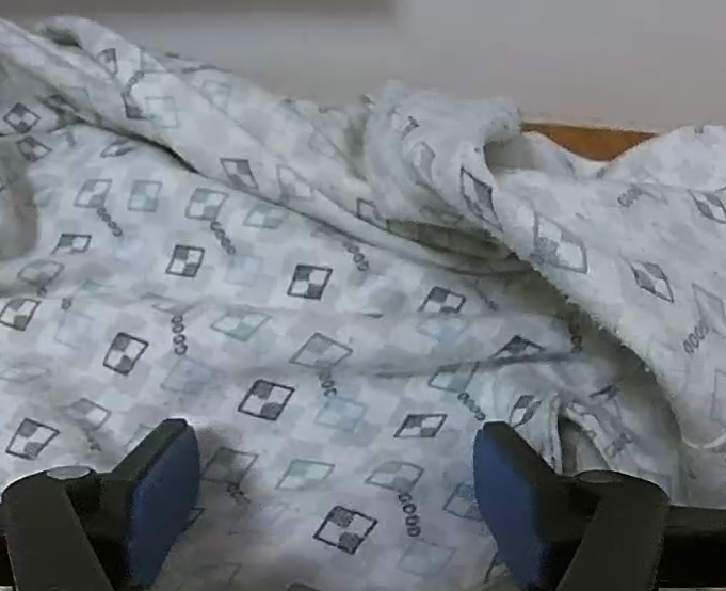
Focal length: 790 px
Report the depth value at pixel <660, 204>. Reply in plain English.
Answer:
Looks like 133 mm.
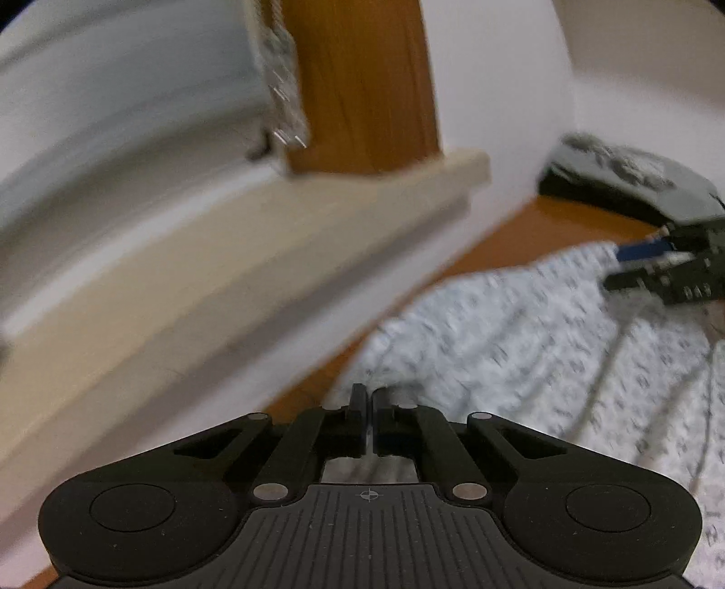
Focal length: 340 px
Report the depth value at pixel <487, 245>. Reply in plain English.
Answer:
Looks like 371 mm.
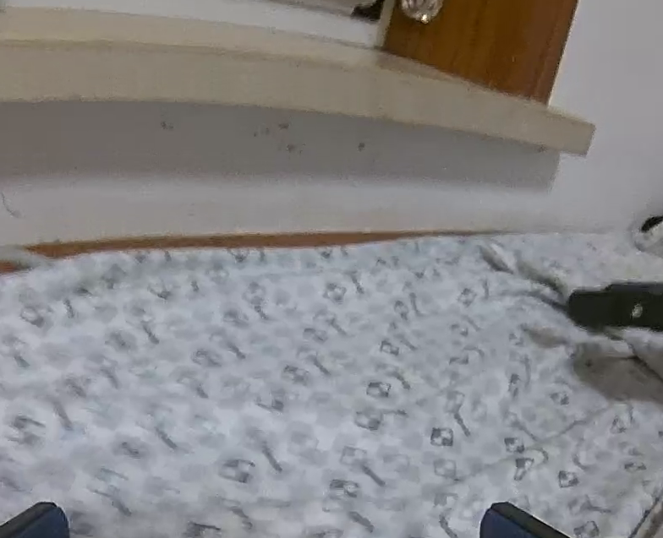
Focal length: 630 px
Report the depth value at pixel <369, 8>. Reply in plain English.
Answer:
Looks like 461 mm.
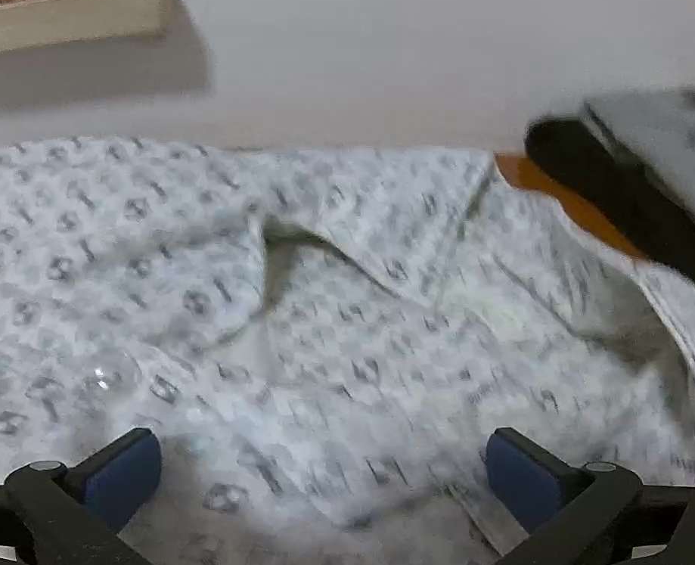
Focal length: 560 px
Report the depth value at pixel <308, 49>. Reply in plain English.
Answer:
Looks like 312 mm.
